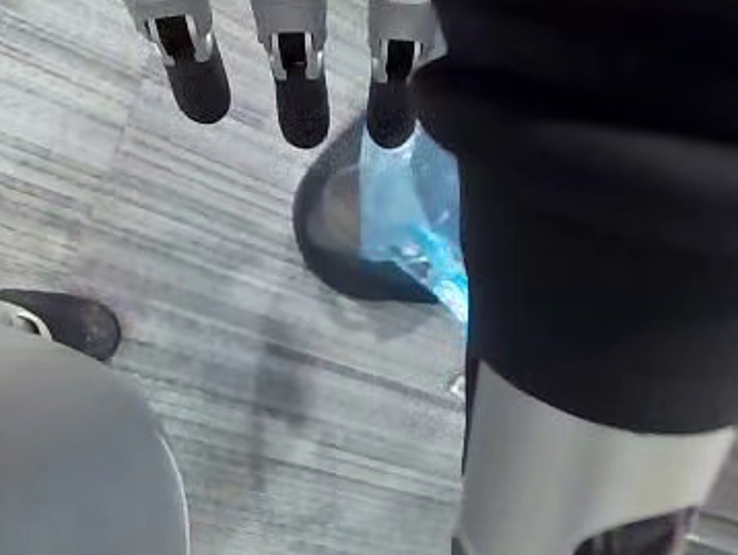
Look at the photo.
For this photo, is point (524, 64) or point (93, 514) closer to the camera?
Point (524, 64)

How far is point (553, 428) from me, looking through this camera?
76 millimetres

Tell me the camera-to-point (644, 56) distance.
50 millimetres

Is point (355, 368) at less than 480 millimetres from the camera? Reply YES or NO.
NO

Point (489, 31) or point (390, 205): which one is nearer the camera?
Point (489, 31)

